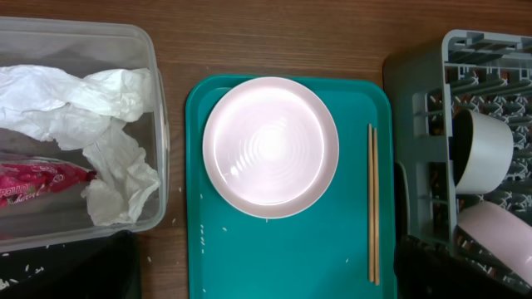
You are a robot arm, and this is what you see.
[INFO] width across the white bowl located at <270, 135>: 18.8 cm.
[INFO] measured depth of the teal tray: 38.3 cm.
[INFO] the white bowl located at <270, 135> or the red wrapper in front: The red wrapper.
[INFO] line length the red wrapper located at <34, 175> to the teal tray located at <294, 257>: 31.5 cm.
